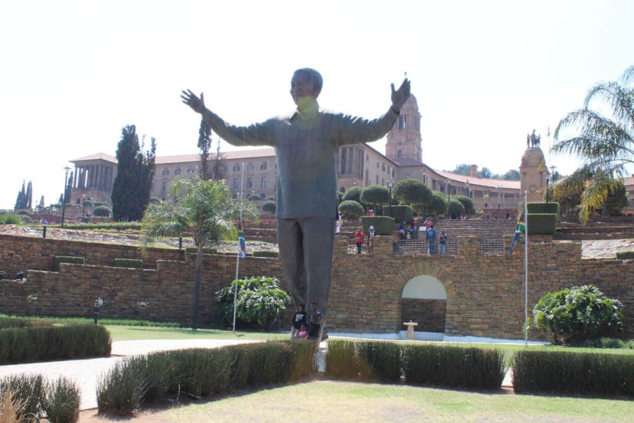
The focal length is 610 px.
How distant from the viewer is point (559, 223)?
120ft

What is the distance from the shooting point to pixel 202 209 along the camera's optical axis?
69.9ft

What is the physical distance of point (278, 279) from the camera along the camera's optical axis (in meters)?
22.6

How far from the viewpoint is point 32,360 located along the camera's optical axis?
275 inches

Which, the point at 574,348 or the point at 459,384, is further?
the point at 574,348

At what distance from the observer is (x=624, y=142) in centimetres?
1883

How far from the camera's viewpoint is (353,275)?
75.4ft

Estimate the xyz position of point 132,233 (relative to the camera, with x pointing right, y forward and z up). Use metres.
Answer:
(-10.91, 35.78, -1.28)

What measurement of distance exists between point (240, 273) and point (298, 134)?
16.8 meters

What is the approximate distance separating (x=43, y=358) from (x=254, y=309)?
1304cm

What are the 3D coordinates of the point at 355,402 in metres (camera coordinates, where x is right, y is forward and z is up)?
(0.30, 4.84, -1.53)

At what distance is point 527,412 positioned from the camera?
15.5 feet

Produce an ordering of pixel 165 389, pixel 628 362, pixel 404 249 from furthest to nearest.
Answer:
pixel 404 249, pixel 628 362, pixel 165 389

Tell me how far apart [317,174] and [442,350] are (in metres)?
2.16

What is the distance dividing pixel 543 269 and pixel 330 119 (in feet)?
53.9

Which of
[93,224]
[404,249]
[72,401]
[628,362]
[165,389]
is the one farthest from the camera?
[93,224]

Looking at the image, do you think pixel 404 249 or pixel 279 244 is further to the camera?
pixel 404 249

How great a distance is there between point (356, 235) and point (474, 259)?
565 cm

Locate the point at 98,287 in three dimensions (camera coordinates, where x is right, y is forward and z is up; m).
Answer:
(-7.24, 20.05, -2.50)

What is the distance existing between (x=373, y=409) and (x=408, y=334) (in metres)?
15.5

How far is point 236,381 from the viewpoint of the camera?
5309 millimetres

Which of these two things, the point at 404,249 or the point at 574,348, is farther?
the point at 404,249

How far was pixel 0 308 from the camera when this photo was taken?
1795 cm
